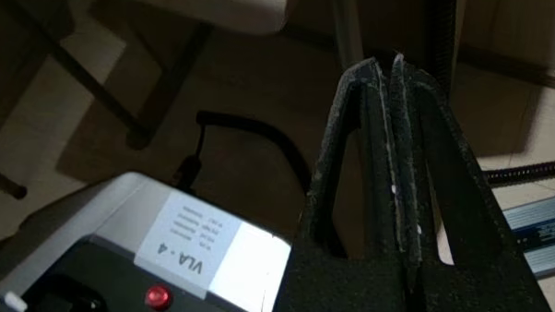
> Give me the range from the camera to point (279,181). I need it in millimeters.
1072 millimeters.
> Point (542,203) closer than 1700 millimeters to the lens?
Yep.
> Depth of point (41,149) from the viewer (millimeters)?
1179 millimeters.
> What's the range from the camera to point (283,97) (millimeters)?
1110 millimeters.
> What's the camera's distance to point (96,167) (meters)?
1.143 meters.
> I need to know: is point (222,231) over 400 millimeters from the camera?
Yep.
